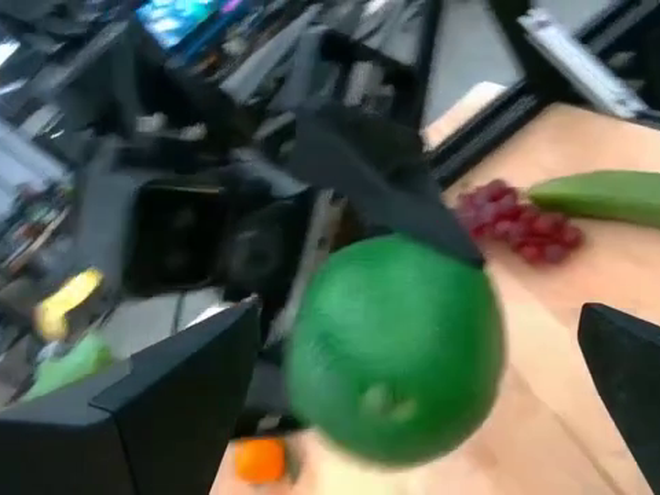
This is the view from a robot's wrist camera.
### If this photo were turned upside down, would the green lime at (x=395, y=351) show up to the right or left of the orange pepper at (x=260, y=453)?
Left.

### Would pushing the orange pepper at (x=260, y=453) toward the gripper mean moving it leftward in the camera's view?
No.

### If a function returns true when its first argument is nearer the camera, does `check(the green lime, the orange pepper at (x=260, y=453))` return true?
Yes.

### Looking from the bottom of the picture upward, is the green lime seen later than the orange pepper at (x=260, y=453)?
Yes.

